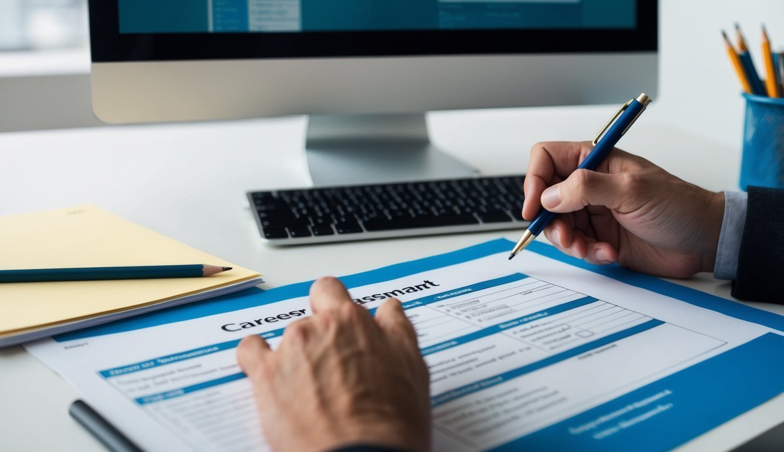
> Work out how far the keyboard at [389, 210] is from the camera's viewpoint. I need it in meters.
Around 0.931 m.
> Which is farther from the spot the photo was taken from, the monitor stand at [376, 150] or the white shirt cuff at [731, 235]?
The monitor stand sits farther back.
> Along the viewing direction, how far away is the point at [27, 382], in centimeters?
Around 68.5 cm.
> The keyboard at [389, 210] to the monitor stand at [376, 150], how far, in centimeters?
Roughly 19.3 cm.
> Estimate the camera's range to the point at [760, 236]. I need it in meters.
0.819 m.
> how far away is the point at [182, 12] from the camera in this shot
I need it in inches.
Estimated at 38.2 in.
